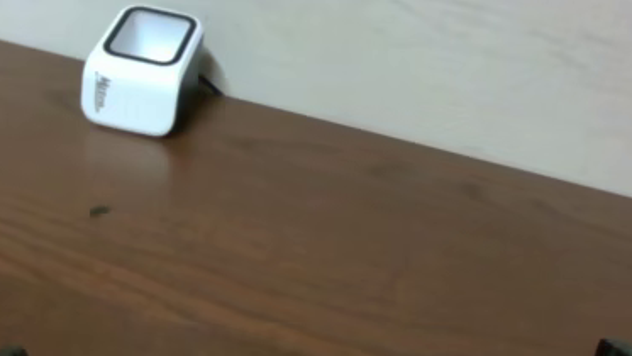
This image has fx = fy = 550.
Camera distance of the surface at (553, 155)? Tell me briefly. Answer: The surface at (553, 155) sits 23.4 inches from the camera.
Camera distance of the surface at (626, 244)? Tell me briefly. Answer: The surface at (626, 244) sits 20.4 inches from the camera.
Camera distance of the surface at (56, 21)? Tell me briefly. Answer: The surface at (56, 21) sits 24.3 inches from the camera.
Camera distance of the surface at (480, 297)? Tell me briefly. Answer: The surface at (480, 297) sits 15.8 inches from the camera.
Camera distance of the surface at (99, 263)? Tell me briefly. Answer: The surface at (99, 263) sits 13.8 inches from the camera.
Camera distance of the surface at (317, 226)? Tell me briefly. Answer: The surface at (317, 226) sits 17.3 inches from the camera.
